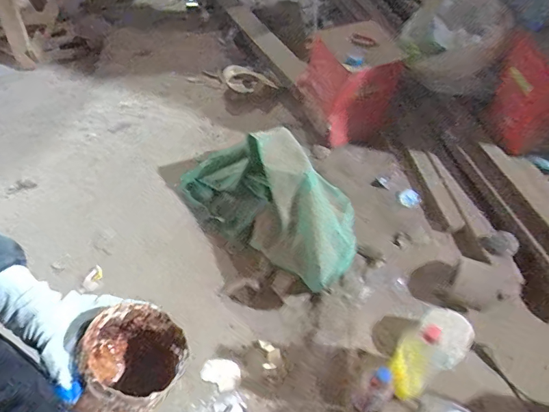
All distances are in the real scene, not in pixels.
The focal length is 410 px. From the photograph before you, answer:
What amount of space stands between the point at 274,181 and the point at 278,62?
32.46 inches

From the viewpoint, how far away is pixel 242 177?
4.652 ft

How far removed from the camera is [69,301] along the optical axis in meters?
0.383

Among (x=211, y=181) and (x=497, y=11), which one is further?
(x=211, y=181)

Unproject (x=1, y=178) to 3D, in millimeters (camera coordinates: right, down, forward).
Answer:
(-994, -101, 1496)

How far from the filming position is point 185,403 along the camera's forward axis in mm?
1029

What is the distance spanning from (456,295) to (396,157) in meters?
0.539

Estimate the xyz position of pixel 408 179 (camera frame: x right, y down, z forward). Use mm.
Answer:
(443, -87, 1363)

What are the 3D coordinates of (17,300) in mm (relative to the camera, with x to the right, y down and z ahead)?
(-226, 83, 362)

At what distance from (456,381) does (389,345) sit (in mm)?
197

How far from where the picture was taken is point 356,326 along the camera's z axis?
3.645 feet

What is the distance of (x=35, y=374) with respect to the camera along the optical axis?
1.465ft

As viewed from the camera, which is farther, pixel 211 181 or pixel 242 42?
pixel 242 42

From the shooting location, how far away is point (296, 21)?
2.009 metres

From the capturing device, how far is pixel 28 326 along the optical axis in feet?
1.160

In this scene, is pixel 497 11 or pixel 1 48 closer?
pixel 497 11

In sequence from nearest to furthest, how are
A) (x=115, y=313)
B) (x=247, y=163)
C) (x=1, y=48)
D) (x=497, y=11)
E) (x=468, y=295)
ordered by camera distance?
(x=115, y=313) < (x=497, y=11) < (x=468, y=295) < (x=247, y=163) < (x=1, y=48)

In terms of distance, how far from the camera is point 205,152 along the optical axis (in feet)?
5.169

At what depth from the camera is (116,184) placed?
1.479 metres

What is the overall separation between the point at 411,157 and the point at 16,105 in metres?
1.607

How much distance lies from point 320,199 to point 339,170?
296mm

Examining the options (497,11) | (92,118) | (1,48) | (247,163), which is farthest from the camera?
(1,48)

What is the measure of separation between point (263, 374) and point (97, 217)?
75.9cm
